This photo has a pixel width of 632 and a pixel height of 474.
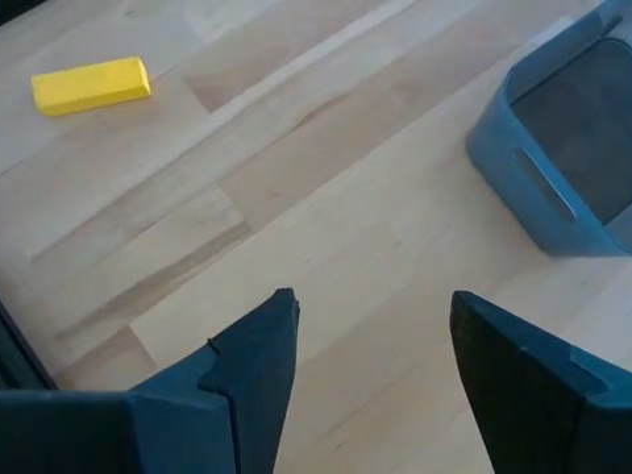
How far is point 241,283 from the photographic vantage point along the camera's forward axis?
0.983 feet

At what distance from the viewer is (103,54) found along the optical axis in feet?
1.057

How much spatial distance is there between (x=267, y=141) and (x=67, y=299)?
175mm

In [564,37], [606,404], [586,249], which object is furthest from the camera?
[564,37]

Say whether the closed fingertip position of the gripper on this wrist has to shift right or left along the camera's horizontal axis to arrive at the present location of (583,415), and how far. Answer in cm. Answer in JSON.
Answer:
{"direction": "right", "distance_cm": 2.2}

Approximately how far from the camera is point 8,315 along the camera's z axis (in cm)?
28.1

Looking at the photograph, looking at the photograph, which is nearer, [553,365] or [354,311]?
[553,365]

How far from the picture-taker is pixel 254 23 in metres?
0.339

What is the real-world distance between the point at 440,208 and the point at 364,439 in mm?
175

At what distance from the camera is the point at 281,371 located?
0.282 feet

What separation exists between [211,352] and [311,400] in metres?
0.234

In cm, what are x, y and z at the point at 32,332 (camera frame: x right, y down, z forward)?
(-18.5, 6.2, 28.1)

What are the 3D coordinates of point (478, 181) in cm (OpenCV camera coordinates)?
(12.8, -4.4, 33.1)

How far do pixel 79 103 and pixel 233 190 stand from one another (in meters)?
0.123

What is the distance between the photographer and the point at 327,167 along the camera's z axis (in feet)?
1.054

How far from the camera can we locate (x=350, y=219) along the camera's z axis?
316mm

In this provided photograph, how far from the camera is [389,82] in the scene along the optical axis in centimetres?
33.9

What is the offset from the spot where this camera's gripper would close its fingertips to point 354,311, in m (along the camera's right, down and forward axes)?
(0.014, 0.033, 0.194)

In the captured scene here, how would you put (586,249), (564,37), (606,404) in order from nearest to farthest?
(606,404), (586,249), (564,37)

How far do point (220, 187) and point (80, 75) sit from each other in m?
0.124

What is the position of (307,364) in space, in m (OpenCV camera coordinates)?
(-0.006, 0.087, 0.293)

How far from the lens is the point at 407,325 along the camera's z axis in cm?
30.4

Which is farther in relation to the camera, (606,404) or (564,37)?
(564,37)

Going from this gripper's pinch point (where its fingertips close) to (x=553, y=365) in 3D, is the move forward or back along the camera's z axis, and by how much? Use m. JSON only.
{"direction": "back", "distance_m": 0.042}

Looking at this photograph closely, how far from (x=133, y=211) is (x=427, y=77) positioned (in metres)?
0.248

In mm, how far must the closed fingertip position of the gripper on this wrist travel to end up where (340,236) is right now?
205

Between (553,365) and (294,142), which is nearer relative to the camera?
(553,365)
